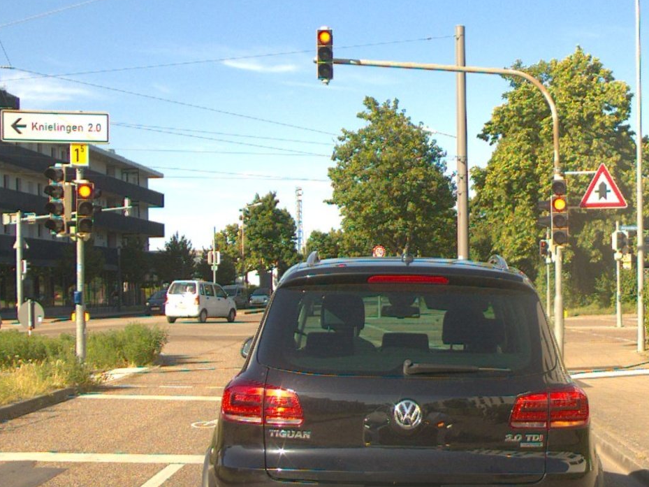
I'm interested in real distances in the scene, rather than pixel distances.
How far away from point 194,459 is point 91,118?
10.7m

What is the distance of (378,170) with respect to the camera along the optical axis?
66.2m

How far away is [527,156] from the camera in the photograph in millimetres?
49153

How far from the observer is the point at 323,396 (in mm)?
4815

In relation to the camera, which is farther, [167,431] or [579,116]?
[579,116]

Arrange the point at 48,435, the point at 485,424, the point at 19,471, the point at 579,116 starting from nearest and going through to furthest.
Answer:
the point at 485,424, the point at 19,471, the point at 48,435, the point at 579,116

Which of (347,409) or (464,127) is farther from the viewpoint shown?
(464,127)

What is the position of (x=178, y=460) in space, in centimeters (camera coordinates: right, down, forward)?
(-130, 185, 1020)

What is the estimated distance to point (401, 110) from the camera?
69.2 meters

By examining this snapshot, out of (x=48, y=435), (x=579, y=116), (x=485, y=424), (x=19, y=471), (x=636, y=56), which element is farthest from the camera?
(x=579, y=116)

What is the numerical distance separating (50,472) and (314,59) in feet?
37.0

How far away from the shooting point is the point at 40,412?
45.3 ft

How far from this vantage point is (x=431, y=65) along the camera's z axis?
1960cm

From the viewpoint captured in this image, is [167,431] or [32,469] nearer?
[32,469]

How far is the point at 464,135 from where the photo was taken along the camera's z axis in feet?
169

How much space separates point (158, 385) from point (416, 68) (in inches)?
266

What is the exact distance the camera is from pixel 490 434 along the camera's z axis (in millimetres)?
4607

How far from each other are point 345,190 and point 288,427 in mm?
65368

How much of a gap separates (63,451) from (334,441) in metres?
6.55

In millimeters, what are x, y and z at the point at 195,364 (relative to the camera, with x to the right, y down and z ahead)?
(-2552, 2297, 22753)

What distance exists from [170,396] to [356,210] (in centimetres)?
5240

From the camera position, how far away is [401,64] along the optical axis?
1964cm

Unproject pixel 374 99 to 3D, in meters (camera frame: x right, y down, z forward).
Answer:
(2.99, -8.25, 68.04)
